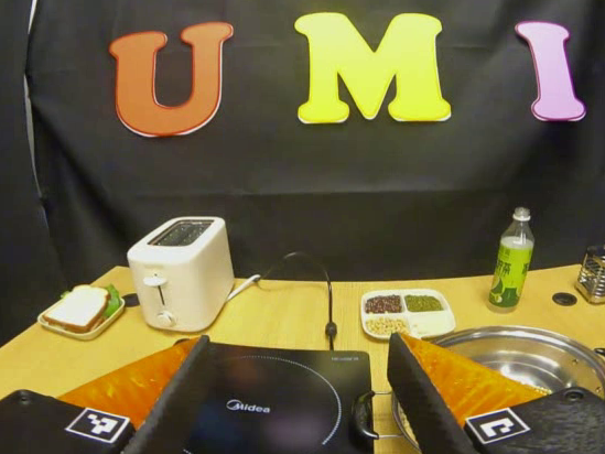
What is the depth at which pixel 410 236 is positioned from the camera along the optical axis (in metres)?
0.73

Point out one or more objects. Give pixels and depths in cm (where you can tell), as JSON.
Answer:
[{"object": "black induction cooktop", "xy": [280, 438]}, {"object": "pot", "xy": [533, 355], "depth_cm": 34.1}, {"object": "sandwich", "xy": [82, 310], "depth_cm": 48.6}]

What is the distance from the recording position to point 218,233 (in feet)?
1.93

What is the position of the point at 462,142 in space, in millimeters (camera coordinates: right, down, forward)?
(339, -196, 671)

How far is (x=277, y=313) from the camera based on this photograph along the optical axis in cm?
57.2

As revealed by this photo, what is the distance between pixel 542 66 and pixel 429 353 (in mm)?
821

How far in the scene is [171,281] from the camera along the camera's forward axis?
1.562ft

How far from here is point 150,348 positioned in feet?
1.52

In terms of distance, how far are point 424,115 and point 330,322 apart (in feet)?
1.66

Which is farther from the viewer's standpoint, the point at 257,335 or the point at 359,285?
the point at 359,285

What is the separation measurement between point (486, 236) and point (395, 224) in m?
0.23

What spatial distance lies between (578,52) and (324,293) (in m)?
0.87

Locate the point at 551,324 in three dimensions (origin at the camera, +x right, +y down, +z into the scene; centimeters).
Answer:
(38.7, 18.8, 43.5)

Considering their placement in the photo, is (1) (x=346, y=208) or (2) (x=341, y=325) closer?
(2) (x=341, y=325)

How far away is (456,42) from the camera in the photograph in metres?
0.63

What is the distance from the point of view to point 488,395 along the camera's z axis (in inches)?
3.52

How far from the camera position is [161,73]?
0.68 m

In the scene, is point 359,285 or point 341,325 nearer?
point 341,325
